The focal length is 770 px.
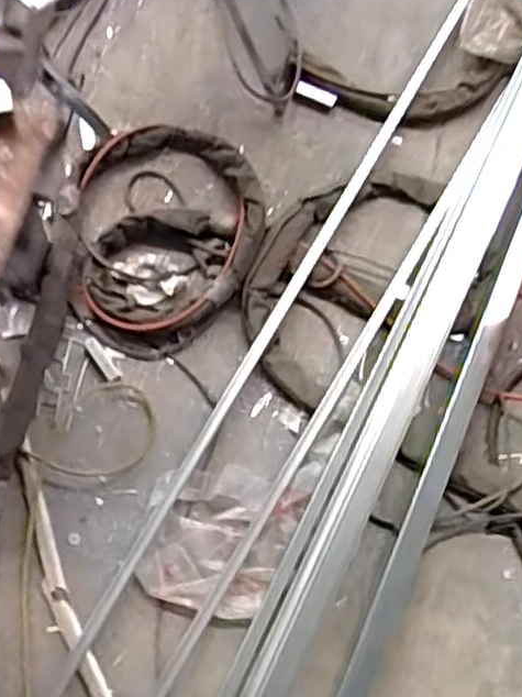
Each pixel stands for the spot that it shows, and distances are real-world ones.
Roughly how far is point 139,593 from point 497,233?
0.807m

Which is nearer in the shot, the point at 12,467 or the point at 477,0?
the point at 12,467

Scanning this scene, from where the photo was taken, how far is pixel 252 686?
3.533ft

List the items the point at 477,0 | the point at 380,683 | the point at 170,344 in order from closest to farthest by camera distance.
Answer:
the point at 380,683 → the point at 170,344 → the point at 477,0

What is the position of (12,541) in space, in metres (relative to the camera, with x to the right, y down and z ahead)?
(-0.360, 0.279, 1.105)

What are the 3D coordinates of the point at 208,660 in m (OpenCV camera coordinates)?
(-0.074, 0.434, 1.072)

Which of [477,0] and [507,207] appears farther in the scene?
[477,0]

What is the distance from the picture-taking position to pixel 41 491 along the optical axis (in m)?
1.123

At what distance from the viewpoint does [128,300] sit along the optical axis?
4.017 feet

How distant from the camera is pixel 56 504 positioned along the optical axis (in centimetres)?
112.3

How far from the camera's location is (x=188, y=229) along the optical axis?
1261 millimetres

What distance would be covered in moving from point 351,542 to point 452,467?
0.197 m

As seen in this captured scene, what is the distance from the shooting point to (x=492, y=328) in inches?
50.33

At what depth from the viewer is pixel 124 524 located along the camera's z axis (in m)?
1.121

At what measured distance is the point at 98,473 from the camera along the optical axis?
1.143m

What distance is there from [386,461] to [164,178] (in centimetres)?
59.7

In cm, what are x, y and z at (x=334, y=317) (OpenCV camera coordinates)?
(11.9, -5.1, 125.5)

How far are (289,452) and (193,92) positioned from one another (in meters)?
0.660

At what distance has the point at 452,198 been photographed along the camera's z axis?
130.2 centimetres

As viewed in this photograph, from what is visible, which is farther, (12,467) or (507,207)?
(507,207)

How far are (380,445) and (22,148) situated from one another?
30.38 inches

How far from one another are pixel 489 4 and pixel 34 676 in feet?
4.472

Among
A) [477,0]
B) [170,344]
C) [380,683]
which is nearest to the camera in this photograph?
[380,683]
